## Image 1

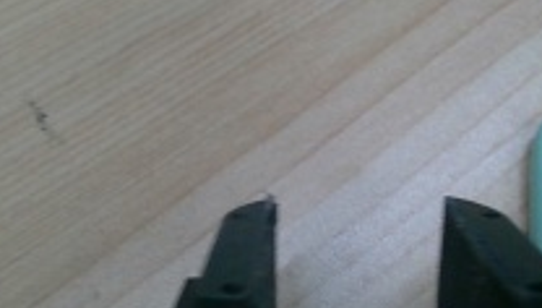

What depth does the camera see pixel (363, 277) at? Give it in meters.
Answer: 0.125
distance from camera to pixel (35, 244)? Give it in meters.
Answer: 0.137
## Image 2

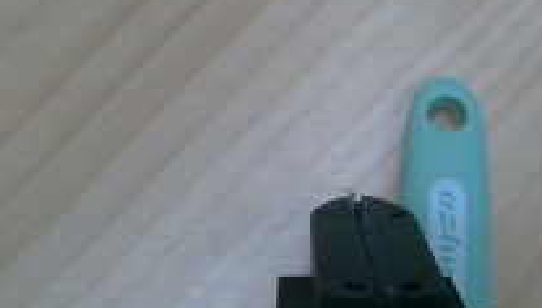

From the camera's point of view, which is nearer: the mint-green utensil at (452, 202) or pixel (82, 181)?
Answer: mint-green utensil at (452, 202)
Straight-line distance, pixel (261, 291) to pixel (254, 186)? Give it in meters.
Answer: 0.022
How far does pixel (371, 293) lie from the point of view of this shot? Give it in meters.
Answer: 0.073
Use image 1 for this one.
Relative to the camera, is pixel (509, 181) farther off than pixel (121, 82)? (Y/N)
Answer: N
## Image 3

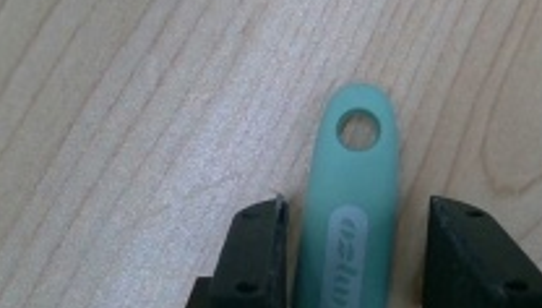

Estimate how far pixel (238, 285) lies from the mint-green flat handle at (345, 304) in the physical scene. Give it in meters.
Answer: 0.032
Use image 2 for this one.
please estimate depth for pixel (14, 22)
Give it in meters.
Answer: 0.135
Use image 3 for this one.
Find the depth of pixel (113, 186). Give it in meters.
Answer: 0.114
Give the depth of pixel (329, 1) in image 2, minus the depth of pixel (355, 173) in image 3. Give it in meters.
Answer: 0.024
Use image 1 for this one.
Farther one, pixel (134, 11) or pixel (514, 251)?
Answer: pixel (134, 11)
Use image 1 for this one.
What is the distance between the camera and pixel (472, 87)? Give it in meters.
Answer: 0.143
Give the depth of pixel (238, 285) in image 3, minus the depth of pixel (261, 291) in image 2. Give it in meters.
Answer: -0.039
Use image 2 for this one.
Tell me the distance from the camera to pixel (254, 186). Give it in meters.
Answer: 0.118
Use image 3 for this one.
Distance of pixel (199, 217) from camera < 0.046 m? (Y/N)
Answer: N
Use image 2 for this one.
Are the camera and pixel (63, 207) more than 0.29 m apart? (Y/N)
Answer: N
